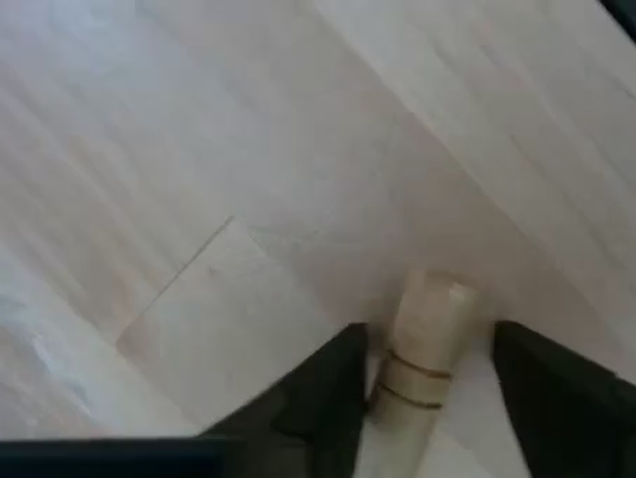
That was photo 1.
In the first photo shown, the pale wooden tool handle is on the right.
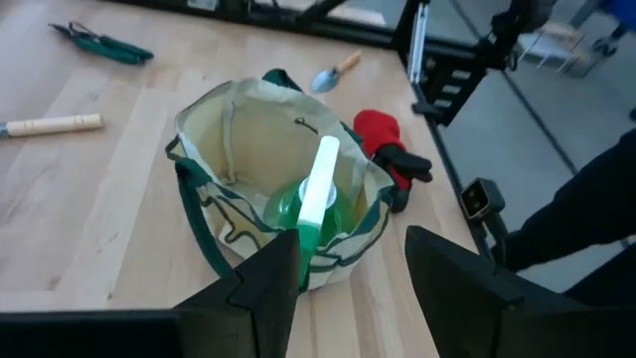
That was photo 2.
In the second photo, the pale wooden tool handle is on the left.
